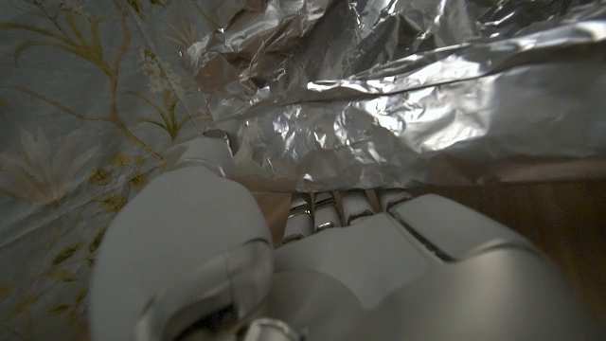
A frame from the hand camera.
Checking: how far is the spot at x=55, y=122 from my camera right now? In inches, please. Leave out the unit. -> 12
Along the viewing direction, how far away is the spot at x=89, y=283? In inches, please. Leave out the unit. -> 13
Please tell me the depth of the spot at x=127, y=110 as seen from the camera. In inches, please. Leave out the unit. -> 15
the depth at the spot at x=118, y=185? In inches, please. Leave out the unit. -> 14
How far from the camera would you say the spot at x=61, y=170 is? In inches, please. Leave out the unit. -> 12
